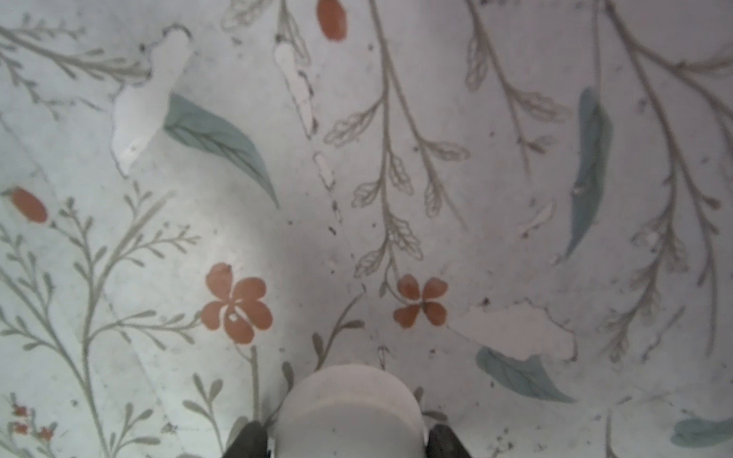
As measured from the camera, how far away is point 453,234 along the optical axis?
0.086 meters

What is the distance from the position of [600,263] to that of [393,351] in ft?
0.178

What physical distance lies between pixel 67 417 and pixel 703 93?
17.2 centimetres

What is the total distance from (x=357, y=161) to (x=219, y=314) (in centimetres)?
4.9

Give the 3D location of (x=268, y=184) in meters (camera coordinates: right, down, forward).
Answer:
(-0.022, -0.009, 0.080)

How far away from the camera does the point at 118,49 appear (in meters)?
0.071

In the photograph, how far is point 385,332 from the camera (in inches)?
3.61

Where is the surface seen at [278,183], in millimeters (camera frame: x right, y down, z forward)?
(-20, -10, 80)

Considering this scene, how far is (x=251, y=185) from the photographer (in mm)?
80

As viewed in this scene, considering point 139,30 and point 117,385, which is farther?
point 117,385

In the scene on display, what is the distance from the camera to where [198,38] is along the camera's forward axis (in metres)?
0.072

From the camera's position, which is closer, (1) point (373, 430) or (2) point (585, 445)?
(1) point (373, 430)

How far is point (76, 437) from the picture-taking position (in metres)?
0.094

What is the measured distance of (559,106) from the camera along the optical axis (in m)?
0.080

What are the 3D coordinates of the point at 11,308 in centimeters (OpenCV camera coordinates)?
(-8.9, 1.8, 8.3)

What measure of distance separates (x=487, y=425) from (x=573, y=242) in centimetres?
5.2

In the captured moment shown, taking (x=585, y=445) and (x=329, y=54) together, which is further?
(x=585, y=445)

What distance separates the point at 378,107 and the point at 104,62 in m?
0.057

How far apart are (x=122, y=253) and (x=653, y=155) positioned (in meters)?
0.124

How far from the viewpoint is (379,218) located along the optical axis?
84 millimetres

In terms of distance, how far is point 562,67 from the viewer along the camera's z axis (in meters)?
0.078
